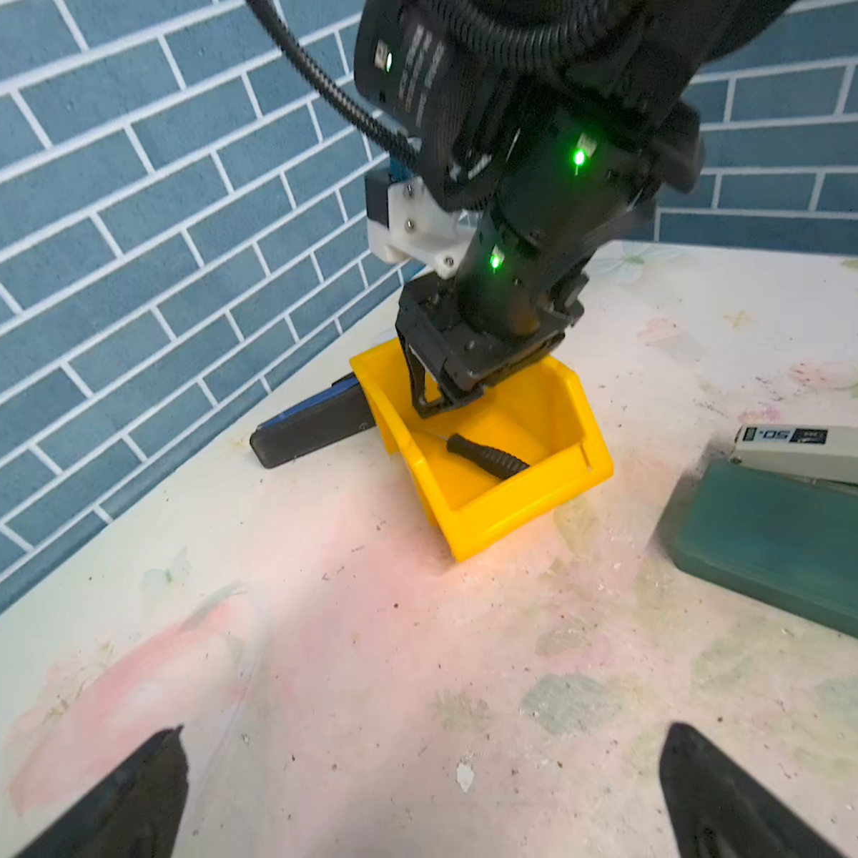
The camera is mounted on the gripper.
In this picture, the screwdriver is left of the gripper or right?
Right.
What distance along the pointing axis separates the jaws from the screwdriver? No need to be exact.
252 mm.
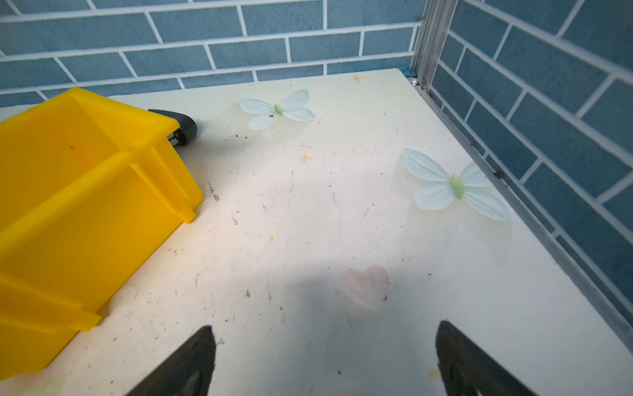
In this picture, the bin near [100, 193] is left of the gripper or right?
Left.
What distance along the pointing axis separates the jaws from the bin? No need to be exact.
64 mm.
